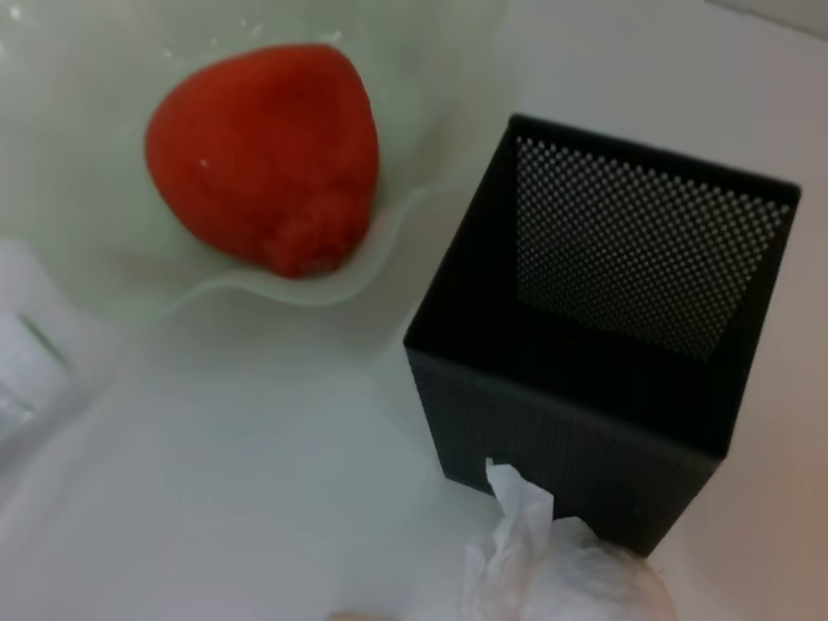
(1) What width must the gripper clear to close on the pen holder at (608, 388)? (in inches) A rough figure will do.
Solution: 3 inches or so.
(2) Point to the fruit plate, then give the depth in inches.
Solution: (92, 278), 11 inches
